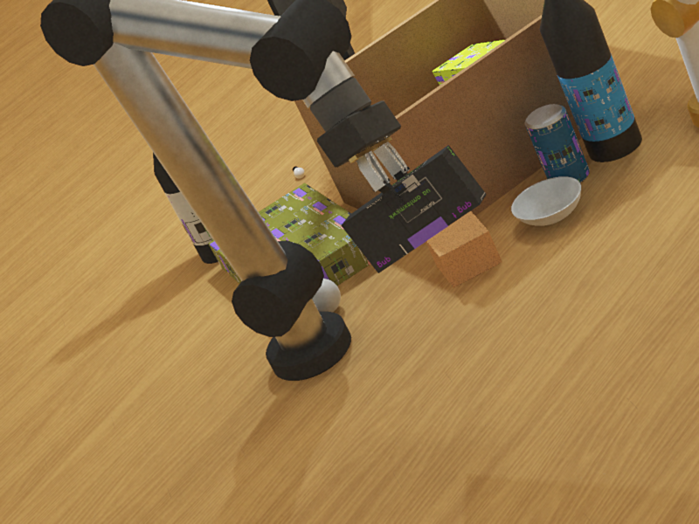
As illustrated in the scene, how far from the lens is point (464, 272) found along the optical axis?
2.336m

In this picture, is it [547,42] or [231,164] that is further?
[231,164]

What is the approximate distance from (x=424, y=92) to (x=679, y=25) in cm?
54.8

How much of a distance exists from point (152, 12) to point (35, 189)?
54.73 inches

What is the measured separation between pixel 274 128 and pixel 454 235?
85.5 cm

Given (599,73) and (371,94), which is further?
(371,94)

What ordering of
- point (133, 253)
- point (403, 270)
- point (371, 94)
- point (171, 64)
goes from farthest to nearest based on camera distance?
point (171, 64) > point (133, 253) > point (371, 94) > point (403, 270)

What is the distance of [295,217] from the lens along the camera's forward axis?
2.623 m

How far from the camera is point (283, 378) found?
2.317 metres

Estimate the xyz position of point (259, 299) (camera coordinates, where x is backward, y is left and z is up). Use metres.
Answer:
(-2.242, 0.128, -0.054)

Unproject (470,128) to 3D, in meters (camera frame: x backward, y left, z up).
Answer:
(-2.449, -0.189, 0.208)

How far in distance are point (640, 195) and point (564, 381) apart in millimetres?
424

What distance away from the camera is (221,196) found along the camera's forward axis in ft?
7.188

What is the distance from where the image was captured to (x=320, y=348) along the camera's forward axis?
2288mm

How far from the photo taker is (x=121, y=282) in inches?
111.25

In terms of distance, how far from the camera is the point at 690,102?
7.997 feet

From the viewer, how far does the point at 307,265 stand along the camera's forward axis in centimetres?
227.9
